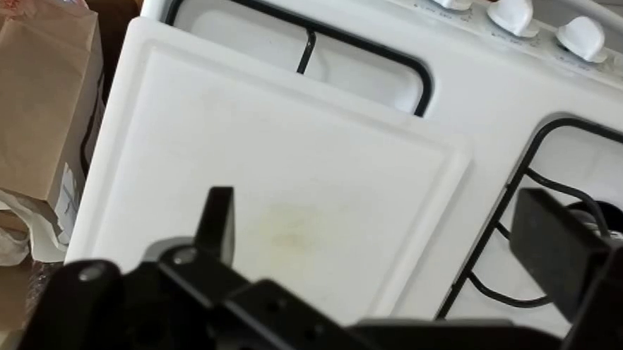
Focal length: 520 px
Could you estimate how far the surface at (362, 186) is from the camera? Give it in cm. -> It's 35.8 centimetres away.
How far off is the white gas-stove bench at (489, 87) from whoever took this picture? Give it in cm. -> I'd estimate 34.7 centimetres.
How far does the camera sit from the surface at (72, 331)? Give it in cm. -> 9.0 centimetres or so.
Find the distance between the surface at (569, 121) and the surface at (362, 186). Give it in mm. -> It comes to 142 millimetres.
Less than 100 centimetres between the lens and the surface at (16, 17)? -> yep
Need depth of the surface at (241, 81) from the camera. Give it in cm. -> Somewhere near 32.7 centimetres.
